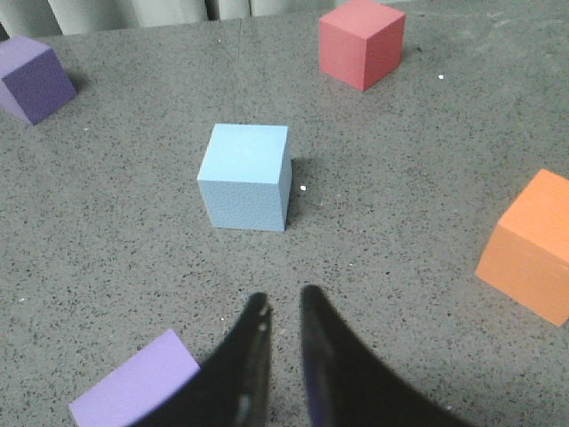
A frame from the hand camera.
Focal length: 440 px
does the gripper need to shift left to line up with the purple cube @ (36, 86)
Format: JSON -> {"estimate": true}
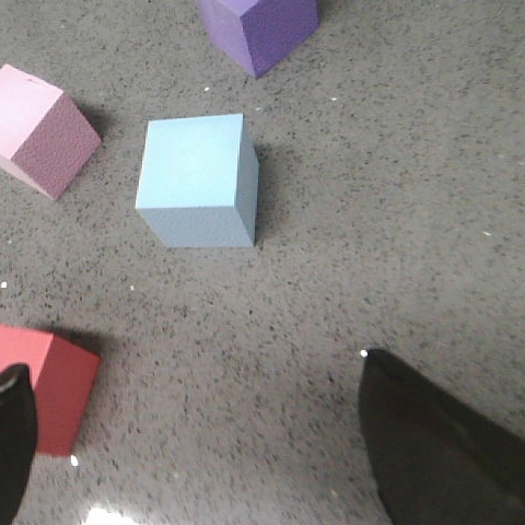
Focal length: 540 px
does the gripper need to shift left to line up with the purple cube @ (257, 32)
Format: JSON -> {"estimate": false}
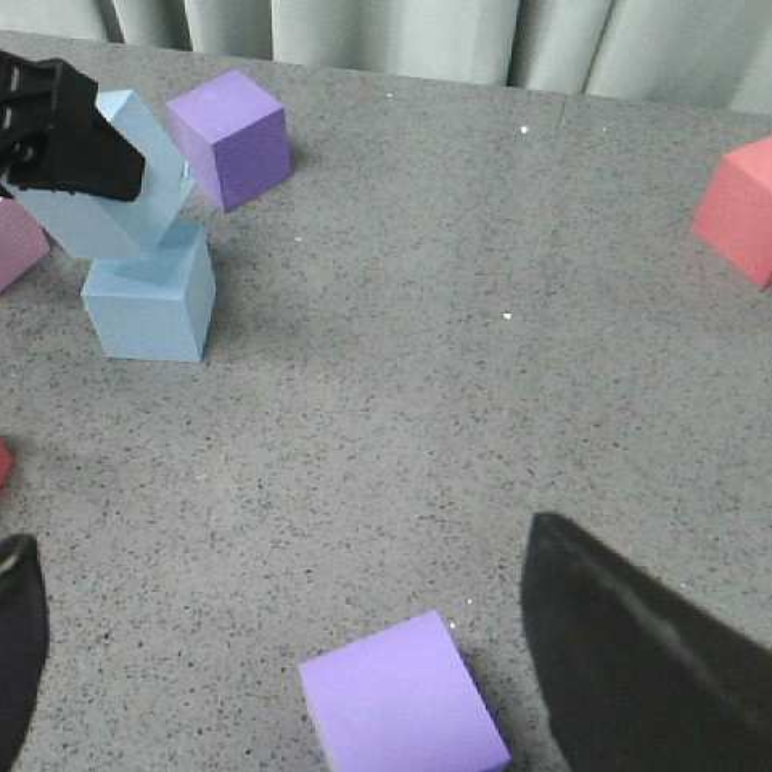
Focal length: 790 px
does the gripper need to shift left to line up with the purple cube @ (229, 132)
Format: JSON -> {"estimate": true}
